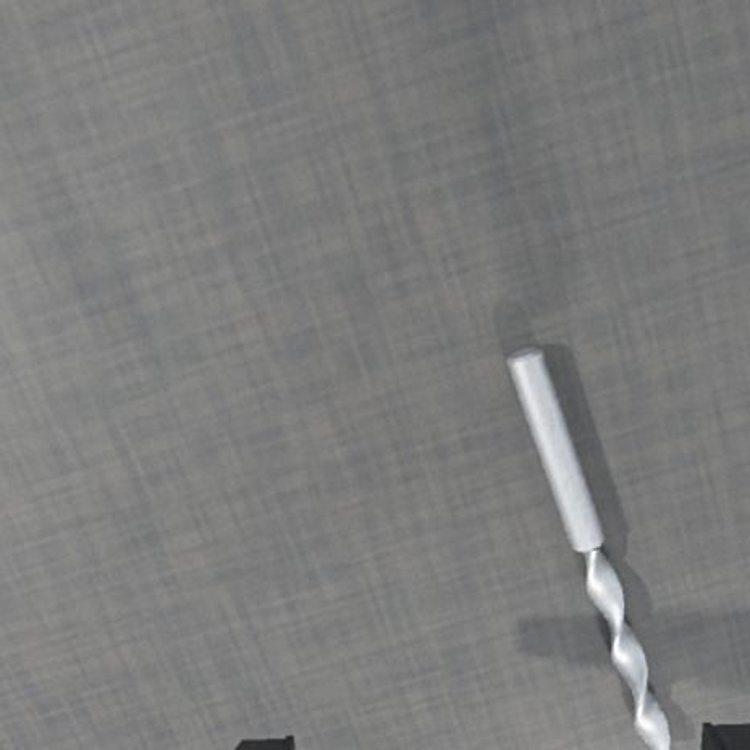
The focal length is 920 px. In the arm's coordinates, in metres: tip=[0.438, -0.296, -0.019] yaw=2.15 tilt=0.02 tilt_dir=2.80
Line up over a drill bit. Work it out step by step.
Drill bit: at (585, 534)
Where the gripper would land: (477, 619)
Offset right in the image ≈ 0.019 m
Offset up in the image ≈ 0.020 m
Image right, in the arm's axes = (cos(yaw), sin(yaw)) = (cos(2.15), sin(2.15)) = (-0.547, 0.837)
Image up, in the arm's axes = (-sin(yaw), cos(yaw)) = (-0.837, -0.547)
Move = offset right * image right + offset up * image up = 0.019 * (-0.547, 0.837) + 0.020 * (-0.837, -0.547) = (-0.027, 0.005) m
Target = tip + move = (0.438, -0.296) + (-0.027, 0.005) = (0.411, -0.291) m
Distance to move = sqrt((-0.027)^2 + 0.005^2) = 0.027 m
Lined up to begin with (within 0.02 m)? 0.027 >= 0.02, so no
